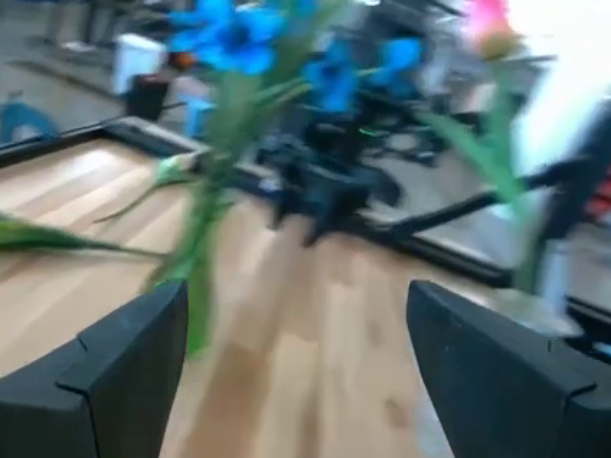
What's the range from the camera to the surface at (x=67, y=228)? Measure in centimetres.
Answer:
46.7 centimetres
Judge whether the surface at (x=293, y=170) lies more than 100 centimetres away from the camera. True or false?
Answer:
False
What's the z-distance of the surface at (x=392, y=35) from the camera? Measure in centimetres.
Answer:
41.7 centimetres
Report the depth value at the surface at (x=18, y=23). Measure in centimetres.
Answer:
501.9 centimetres
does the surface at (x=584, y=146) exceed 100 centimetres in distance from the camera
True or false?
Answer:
False
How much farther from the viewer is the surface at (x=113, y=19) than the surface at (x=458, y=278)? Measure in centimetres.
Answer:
431.3 centimetres
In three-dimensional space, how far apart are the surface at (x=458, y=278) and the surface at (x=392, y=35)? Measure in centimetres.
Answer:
47.8 centimetres
